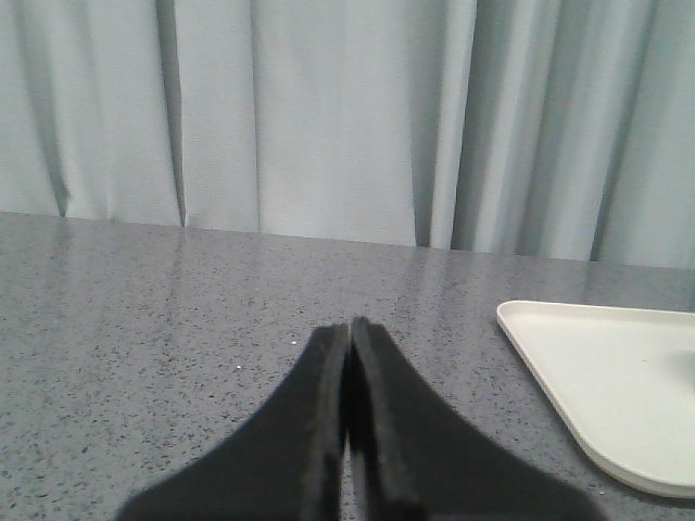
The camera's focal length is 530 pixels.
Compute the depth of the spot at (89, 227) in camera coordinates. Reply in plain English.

Depth: 59.2 cm.

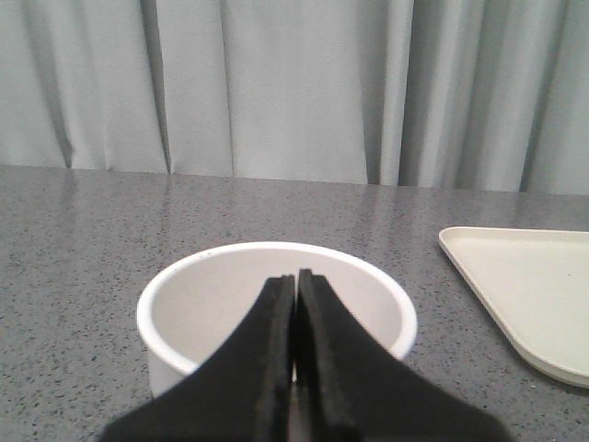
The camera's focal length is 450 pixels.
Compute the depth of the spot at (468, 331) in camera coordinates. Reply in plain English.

Depth: 29.7 cm.

